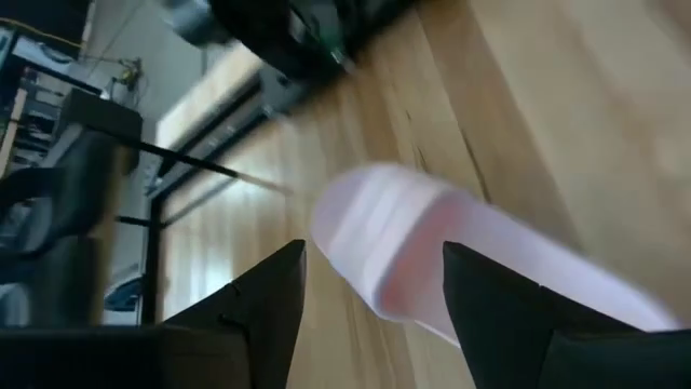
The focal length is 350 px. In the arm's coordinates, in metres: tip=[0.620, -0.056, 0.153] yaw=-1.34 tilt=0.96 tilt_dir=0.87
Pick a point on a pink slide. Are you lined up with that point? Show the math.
Pink slide: pixel (433, 259)
Where the gripper would land if lowered vertically: (524, 295)
Gap right in the picture: about -0.049 m
Gap up in the picture: about 0.026 m
Picture right, in the arm's axes = (cos(yaw), sin(yaw)) = (cos(-1.34), sin(-1.34)) = (0.229, -0.973)
Picture up, in the arm's axes = (-sin(yaw), cos(yaw)) = (0.973, 0.229)
Move = gap right * picture right + gap up * picture up = -0.049 * (0.229, -0.973) + 0.026 * (0.973, 0.229) = (0.014, 0.054) m
Target = tip + move = (0.620, -0.056) + (0.014, 0.054) = (0.634, -0.002) m
Length of the move = sqrt(0.014^2 + 0.054^2) = 0.056 m
Lined up (within 0.02 m)? 0.056 >= 0.02, so no
